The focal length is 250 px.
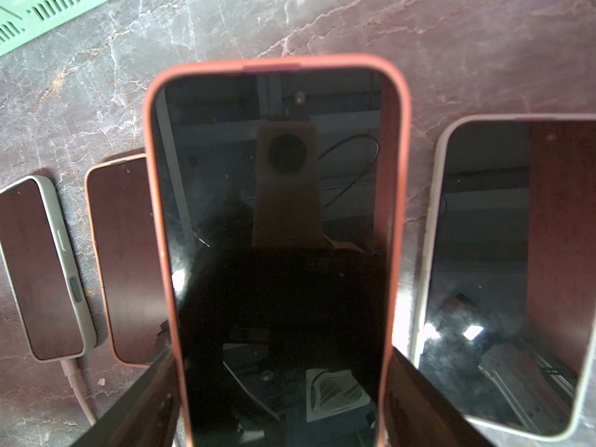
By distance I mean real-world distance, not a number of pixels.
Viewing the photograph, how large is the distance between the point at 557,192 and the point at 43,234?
0.354 metres

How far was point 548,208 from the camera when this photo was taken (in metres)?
0.134

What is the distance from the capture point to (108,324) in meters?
0.195

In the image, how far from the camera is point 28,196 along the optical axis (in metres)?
0.198

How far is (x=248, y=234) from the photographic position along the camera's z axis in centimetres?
7.9

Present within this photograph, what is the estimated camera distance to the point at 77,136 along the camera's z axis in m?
0.196

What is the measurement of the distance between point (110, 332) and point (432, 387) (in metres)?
0.231

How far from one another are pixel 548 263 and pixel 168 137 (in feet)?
0.595

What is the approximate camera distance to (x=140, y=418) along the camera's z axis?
2.53 inches

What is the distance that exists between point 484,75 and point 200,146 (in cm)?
15.3

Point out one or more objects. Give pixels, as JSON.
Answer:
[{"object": "cable", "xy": [78, 386]}, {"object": "coral-cased phone", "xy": [281, 231]}]

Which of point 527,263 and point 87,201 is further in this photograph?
point 87,201

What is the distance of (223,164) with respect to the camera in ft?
0.248

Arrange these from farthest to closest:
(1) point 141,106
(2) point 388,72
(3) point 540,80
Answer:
(1) point 141,106
(3) point 540,80
(2) point 388,72

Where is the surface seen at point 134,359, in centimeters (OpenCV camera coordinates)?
(-13.3, 10.3, 19.4)

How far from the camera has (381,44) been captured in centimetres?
14.8

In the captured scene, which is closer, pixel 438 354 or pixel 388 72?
pixel 388 72

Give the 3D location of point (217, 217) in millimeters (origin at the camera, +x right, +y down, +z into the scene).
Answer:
(-26, -2, 78)
